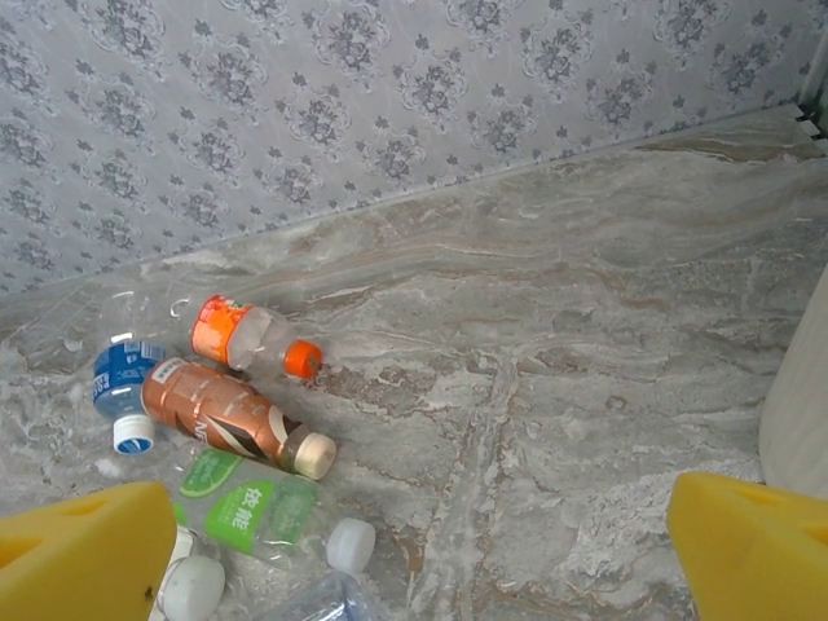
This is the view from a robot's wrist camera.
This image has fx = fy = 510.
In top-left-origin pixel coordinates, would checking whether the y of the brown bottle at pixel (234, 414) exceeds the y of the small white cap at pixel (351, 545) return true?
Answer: no
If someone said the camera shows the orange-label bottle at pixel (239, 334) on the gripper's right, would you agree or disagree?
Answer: disagree
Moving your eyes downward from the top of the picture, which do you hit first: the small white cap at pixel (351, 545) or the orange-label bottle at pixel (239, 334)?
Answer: the orange-label bottle
